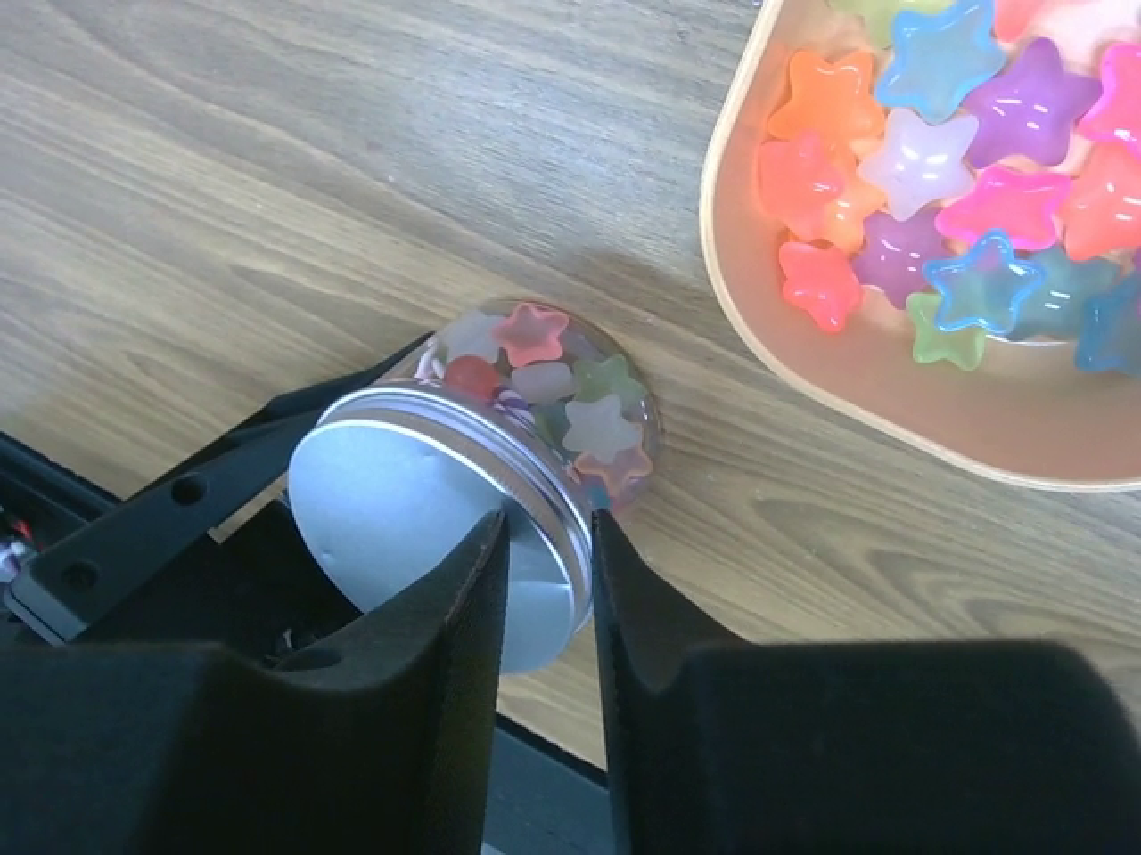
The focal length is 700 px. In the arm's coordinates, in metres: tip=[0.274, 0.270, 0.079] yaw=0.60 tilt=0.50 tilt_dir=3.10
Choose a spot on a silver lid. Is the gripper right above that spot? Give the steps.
Silver lid: pixel (402, 464)
Where the gripper would land: (593, 457)
Gap right in the picture ≈ -0.033 m
Gap up in the picture ≈ 0.009 m
Picture right, in the arm's axes = (cos(yaw), sin(yaw)) = (cos(0.60), sin(0.60)) = (0.825, 0.565)
Picture up, in the arm's axes = (-sin(yaw), cos(yaw)) = (-0.565, 0.825)
Move = gap right × picture right + gap up × picture up = -0.033 × (0.825, 0.565) + 0.009 × (-0.565, 0.825) = (-0.032, -0.011) m
Target = tip + move = (0.274, 0.270) + (-0.032, -0.011) = (0.242, 0.259) m
Distance to move = √((-0.032)² + (-0.011)²) = 0.034 m
Lined up (within 0.02 m)? 0.034 ≥ 0.02, so no
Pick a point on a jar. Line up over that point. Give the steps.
Jar: pixel (521, 414)
Where the gripper would land: (593, 457)
Gap right in the picture ≈ -0.014 m
Gap up in the picture ≈ 0.013 m
Picture right, in the arm's axes = (cos(yaw), sin(yaw)) = (cos(0.60), sin(0.60)) = (0.825, 0.565)
Picture up, in the arm's axes = (-sin(yaw), cos(yaw)) = (-0.565, 0.825)
Move = gap right × picture right + gap up × picture up = -0.014 × (0.825, 0.565) + 0.013 × (-0.565, 0.825) = (-0.019, 0.003) m
Target = tip + move = (0.274, 0.270) + (-0.019, 0.003) = (0.255, 0.273) m
Distance to move = √((-0.019)² + 0.003²) = 0.019 m
Lined up to begin with (within 0.02 m)? 0.019 < 0.02, so yes
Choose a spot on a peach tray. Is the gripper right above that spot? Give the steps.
Peach tray: pixel (1024, 419)
Where the gripper would land: (593, 457)
Gap right in the picture ≈ 0.087 m
Gap up in the picture ≈ 0.024 m
Picture right, in the arm's axes = (cos(yaw), sin(yaw)) = (cos(0.60), sin(0.60)) = (0.825, 0.565)
Picture up, in the arm's axes = (-sin(yaw), cos(yaw)) = (-0.565, 0.825)
Move = gap right × picture right + gap up × picture up = 0.087 × (0.825, 0.565) + 0.024 × (-0.565, 0.825) = (0.058, 0.069) m
Target = tip + move = (0.274, 0.270) + (0.058, 0.069) = (0.332, 0.339) m
Distance to move = √(0.058² + 0.069²) = 0.090 m
Lined up (within 0.02 m)? 0.090 ≥ 0.02, so no
